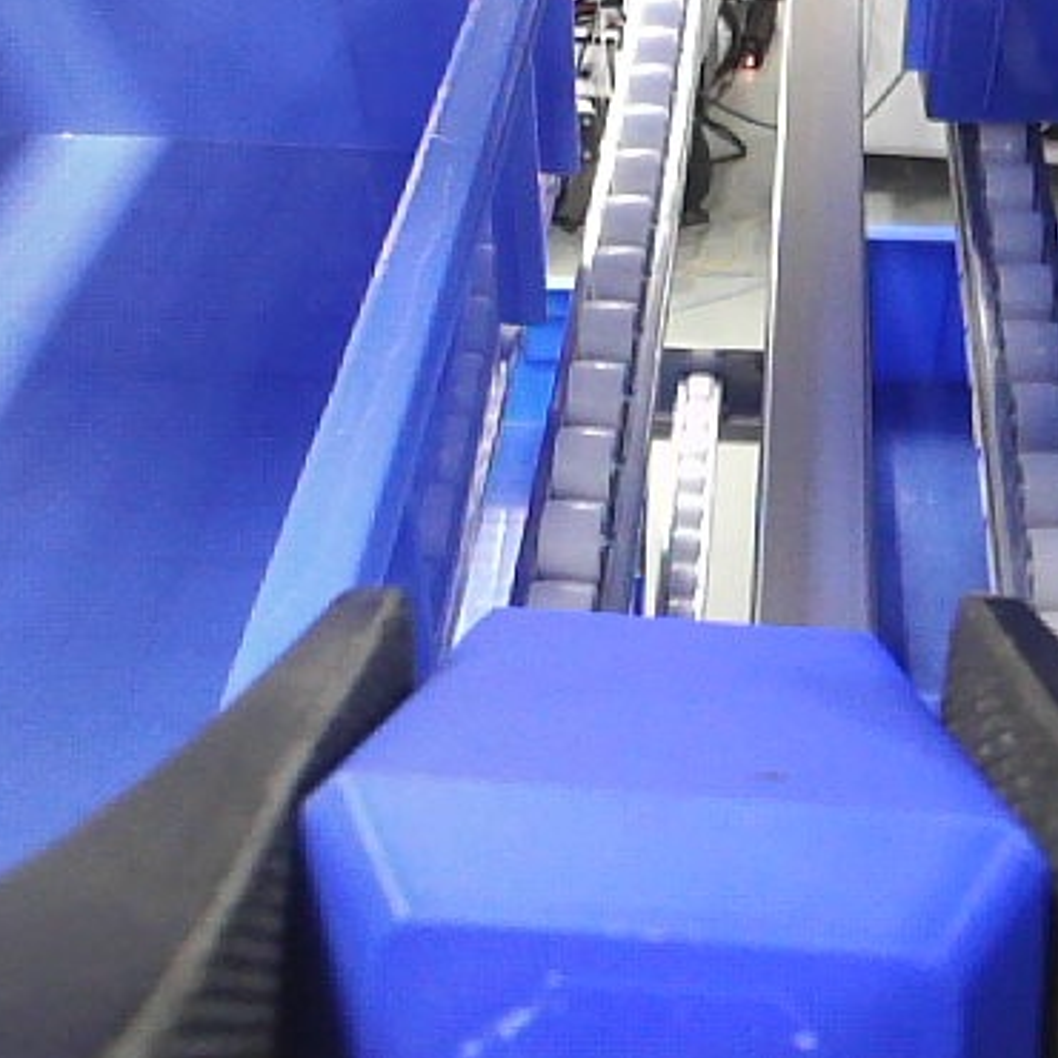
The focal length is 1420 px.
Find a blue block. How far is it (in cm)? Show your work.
Pixel: (639, 847)
Edges: (307, 844), (1030, 844)
Apparent span = 1030 - 307 = 723 px
True span ≈ 4.2 cm
Distance from the camera = focal length * true span / apparent span = 1420 * 4.2 / 723 = 8.2 cm
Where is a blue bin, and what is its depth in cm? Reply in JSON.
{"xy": [175, 75], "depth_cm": 64.7}
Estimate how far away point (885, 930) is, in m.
0.07
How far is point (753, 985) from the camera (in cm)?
7.2
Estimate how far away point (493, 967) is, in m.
0.07
